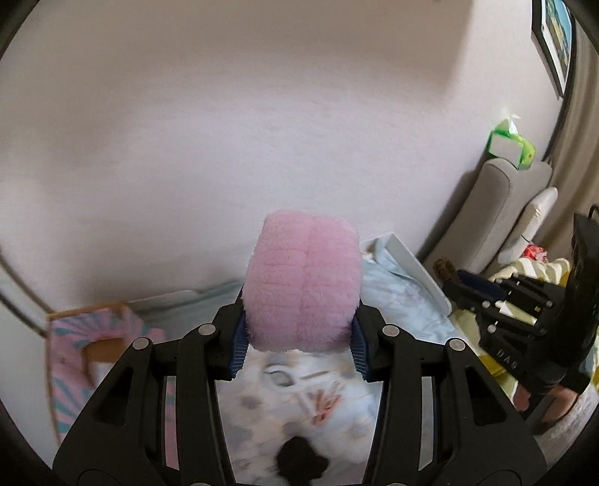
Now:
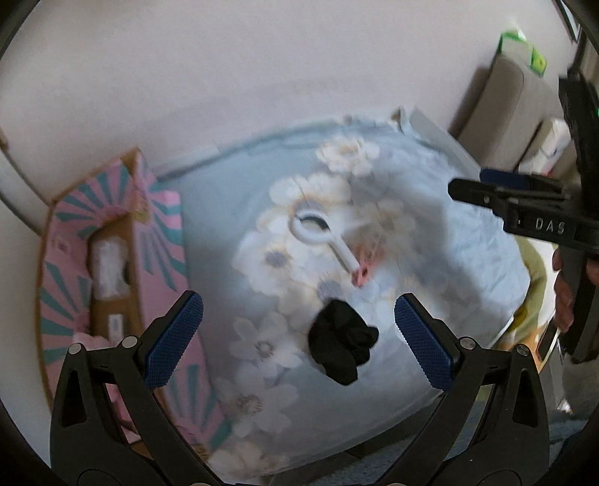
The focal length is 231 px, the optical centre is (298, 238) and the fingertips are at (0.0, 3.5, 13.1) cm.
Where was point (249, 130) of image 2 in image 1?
[225, 277]
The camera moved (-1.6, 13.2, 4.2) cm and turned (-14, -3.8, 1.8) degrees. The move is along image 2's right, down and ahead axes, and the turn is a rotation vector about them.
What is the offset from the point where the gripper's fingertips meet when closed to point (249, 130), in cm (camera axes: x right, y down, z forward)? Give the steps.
Same point in image 1: (225, 277)
Lens distortion: too large to triangulate
Estimated depth ≈ 28.1 cm
Right of the camera ≈ -6.5 cm
Down from the camera ≈ -14.4 cm
From the fingertips = (right, down, depth) − fingertips = (-6.5, -14.4, 28.1) − (0.0, 3.5, 13.1) = (-6.5, -17.9, 15.0) cm
Between the fingers? no
